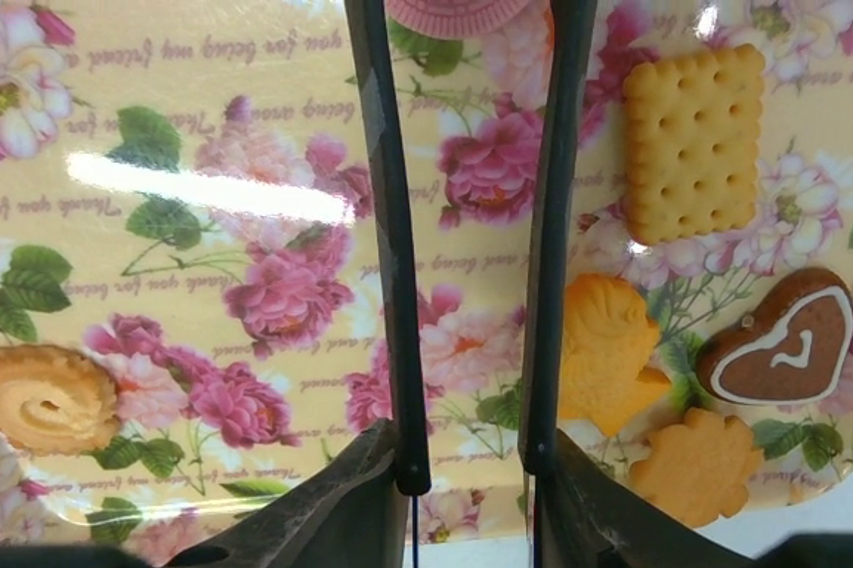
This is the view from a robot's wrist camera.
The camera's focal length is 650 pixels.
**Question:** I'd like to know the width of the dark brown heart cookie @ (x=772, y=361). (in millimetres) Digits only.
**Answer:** 46

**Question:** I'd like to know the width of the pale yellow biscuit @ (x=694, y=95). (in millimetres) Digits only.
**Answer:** 32

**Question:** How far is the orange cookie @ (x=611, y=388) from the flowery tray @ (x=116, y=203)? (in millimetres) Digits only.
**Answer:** 146

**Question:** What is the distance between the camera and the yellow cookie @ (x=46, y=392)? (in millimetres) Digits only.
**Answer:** 190

